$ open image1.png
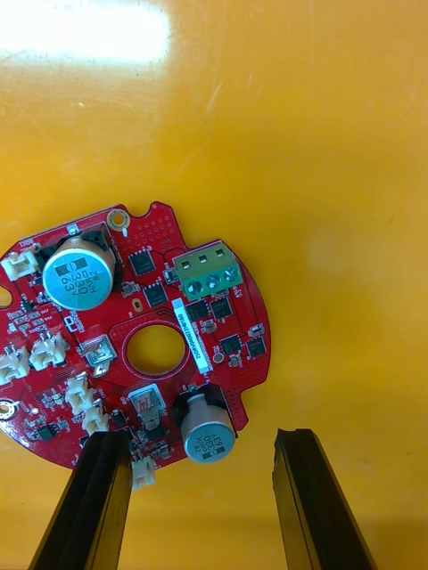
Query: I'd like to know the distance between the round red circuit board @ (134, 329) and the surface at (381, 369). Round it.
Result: Approx. 9 centimeters.
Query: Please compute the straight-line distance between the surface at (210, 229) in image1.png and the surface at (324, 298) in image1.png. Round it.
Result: Approx. 4 centimeters.
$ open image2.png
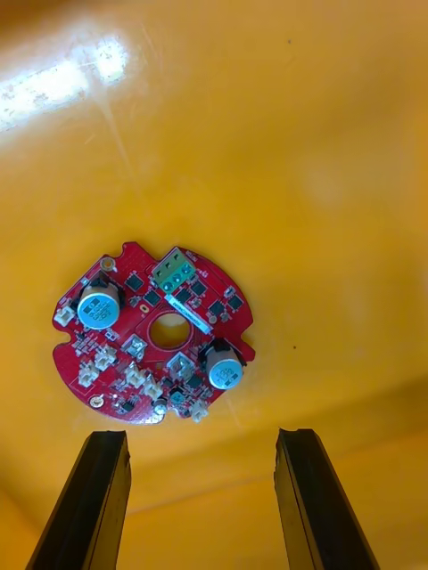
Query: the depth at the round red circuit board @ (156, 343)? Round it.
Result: Approx. 17 centimeters.
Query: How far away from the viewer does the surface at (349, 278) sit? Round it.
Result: Approx. 17 centimeters.
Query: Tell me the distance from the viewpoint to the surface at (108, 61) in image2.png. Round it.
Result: Approx. 12 centimeters.
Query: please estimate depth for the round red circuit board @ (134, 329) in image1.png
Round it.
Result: Approx. 11 centimeters.
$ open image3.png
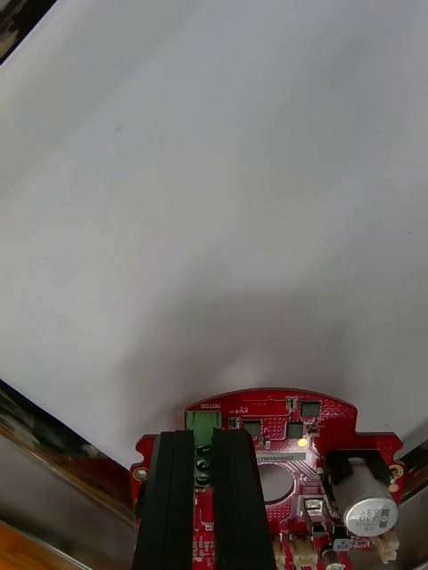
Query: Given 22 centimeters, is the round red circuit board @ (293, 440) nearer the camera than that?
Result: Yes.
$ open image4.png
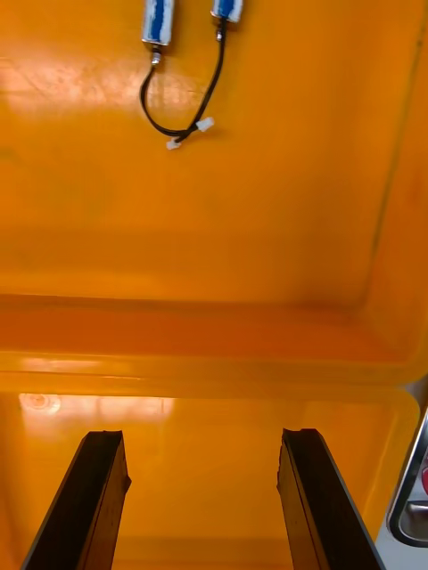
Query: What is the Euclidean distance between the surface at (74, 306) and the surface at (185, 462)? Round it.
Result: Approx. 18 centimeters.
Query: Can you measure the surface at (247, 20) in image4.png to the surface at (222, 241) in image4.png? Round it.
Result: Approx. 13 centimeters.
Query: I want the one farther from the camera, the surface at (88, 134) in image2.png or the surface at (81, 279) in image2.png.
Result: The surface at (81, 279) in image2.png.
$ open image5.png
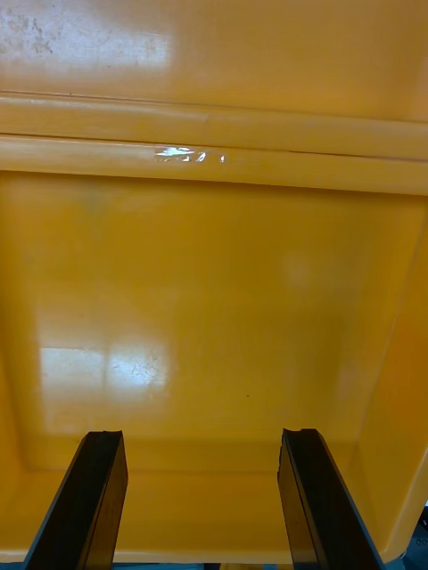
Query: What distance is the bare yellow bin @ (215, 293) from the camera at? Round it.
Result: Approx. 25 centimeters.
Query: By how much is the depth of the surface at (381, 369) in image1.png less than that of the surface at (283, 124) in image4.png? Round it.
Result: 9 centimeters.
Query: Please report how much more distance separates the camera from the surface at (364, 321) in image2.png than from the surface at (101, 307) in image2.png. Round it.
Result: Approx. 4 centimeters.
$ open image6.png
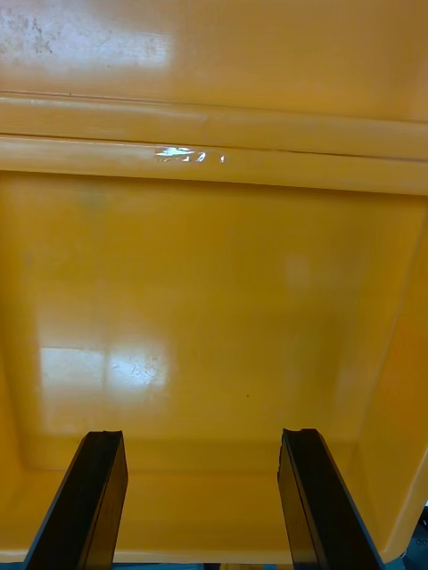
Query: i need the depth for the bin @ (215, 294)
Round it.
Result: Approx. 25 centimeters.
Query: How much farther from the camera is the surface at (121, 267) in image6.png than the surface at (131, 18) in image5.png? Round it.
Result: 5 centimeters.
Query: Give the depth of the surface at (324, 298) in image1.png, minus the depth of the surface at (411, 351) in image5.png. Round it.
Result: -13 centimeters.
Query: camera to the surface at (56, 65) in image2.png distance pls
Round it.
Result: Approx. 12 centimeters.
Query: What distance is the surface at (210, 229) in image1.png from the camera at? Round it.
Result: Approx. 10 centimeters.
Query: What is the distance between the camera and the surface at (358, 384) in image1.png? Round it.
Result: Approx. 13 centimeters.
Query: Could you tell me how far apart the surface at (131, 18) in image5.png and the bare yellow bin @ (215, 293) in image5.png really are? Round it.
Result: Approx. 17 centimeters.
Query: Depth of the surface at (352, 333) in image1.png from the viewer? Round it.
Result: Approx. 12 centimeters.
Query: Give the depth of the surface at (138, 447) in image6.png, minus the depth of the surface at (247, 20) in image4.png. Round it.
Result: 11 centimeters.
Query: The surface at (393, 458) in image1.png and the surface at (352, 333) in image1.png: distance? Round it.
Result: Approx. 6 centimeters.
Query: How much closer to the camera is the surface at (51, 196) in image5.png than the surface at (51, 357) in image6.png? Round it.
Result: 5 centimeters.
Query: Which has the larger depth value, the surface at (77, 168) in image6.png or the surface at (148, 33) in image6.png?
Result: The surface at (148, 33) in image6.png.
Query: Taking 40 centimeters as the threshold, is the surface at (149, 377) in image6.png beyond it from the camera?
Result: No.
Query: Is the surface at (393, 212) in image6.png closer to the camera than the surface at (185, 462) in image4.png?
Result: Yes.
